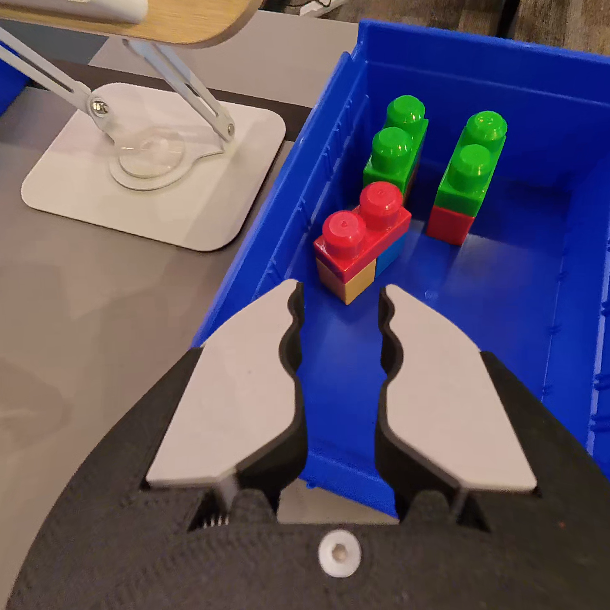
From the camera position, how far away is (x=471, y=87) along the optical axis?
24.8 centimetres

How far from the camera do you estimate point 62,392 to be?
284mm

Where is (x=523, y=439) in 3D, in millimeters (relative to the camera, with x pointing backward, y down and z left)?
(-67, 27, -45)

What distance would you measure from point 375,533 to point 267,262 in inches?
6.77

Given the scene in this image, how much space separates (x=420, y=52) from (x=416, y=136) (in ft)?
0.18

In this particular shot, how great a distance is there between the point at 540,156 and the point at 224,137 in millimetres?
272

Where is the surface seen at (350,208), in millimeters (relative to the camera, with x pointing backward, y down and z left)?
(-307, -85, -42)

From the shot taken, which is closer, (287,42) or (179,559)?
(179,559)

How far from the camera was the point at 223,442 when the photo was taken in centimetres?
7.2

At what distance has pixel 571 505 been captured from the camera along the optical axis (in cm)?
5.5

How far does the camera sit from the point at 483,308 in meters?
0.26

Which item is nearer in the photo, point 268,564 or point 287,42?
point 268,564

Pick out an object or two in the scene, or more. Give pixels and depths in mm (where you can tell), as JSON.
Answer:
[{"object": "blue block", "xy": [392, 256]}, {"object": "red block", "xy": [363, 231], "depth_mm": 211}, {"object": "blue bin", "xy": [600, 297], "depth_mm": 201}, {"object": "yellow block", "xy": [356, 281], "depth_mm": 249}]

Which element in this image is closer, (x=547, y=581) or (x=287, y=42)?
(x=547, y=581)

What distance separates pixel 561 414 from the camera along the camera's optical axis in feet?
0.66

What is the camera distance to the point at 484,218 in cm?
28.4

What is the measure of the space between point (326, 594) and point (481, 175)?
0.775 feet

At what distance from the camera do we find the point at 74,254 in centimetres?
33.2
